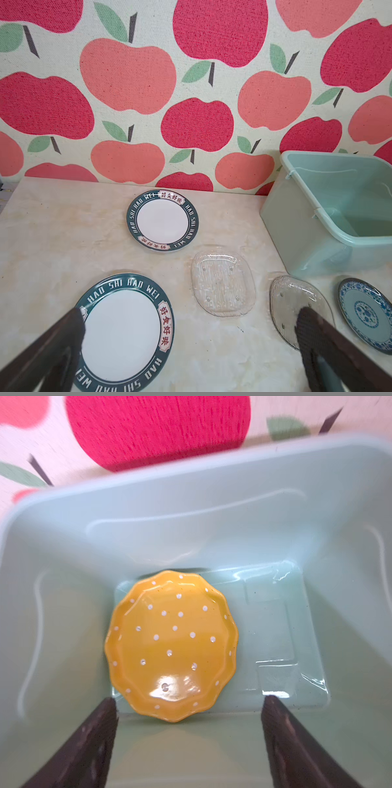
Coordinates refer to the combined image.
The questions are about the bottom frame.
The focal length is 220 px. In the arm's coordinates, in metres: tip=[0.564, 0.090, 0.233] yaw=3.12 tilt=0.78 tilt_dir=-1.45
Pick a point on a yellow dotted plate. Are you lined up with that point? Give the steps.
Yellow dotted plate: at (169, 647)
Where the gripper would land, going straight down: (209, 672)
Gap right in the image: about -0.056 m
Gap up in the image: about 0.032 m
Image right, in the arm's axes = (cos(yaw), sin(yaw)) = (cos(3.12), sin(3.12)) = (-1.000, 0.022)
Image up, in the arm's axes = (-sin(yaw), cos(yaw)) = (-0.022, -1.000)
Move = gap right * image right + gap up * image up = -0.056 * (-1.000, 0.022) + 0.032 * (-0.022, -1.000) = (0.055, -0.033) m
Goal = tip + move = (0.564, 0.090) + (0.055, -0.033) = (0.619, 0.057) m
Length of the move = sqrt(0.055^2 + (-0.033)^2) = 0.064 m
Lined up (within 0.02 m)? 0.064 >= 0.02, so no
